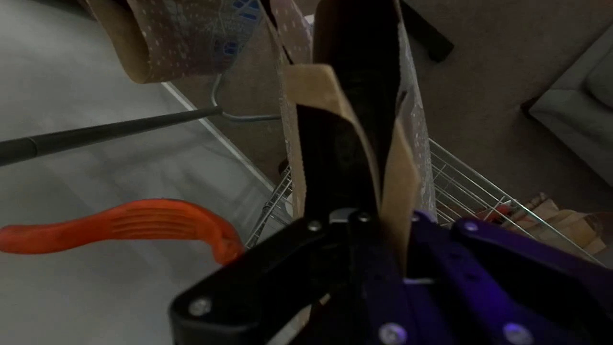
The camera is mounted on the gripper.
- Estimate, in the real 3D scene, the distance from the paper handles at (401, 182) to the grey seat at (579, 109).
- 1.54 m
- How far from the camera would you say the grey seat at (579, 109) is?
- 1.29 m
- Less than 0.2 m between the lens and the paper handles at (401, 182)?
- yes
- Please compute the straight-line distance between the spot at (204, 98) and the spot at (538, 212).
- 1.36 m
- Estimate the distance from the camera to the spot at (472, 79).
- 1.56 m
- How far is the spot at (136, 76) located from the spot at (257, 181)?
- 1.31 m
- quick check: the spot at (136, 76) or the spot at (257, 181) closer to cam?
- the spot at (136, 76)
